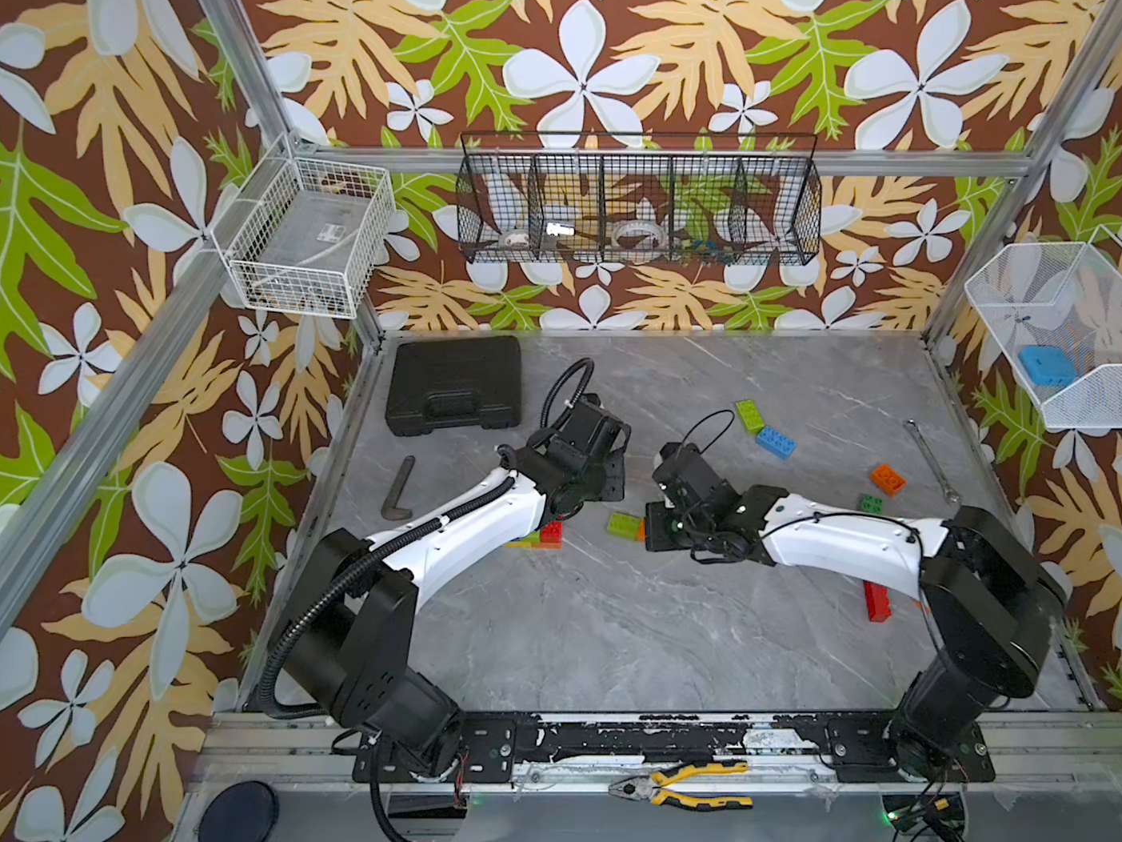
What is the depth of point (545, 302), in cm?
121.1
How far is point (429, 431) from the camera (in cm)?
106.2
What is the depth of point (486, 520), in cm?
54.9
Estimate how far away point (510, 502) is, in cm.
57.2
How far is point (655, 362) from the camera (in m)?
1.19
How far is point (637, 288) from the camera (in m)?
1.18
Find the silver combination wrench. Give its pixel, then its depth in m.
(910, 422), 1.086 m
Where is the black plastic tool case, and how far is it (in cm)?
(427, 390), 105.9 cm
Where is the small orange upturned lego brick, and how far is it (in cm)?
(884, 476), 100.0 cm
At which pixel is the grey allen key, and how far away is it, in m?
(390, 508), 0.972 m
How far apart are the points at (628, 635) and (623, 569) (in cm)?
9.8
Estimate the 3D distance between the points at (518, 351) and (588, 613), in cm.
52.6
